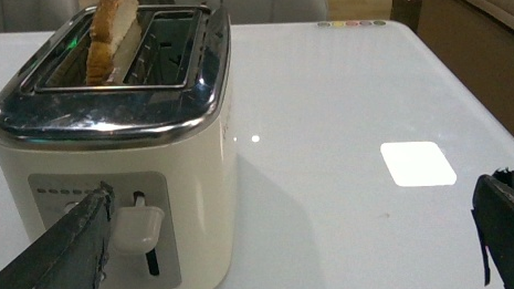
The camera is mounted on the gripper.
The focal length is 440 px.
* **sideways alignment to the toaster located at 122,154:** left 7.5 centimetres
* **gripper approach offset of the toaster located at 122,154:** 12.3 centimetres
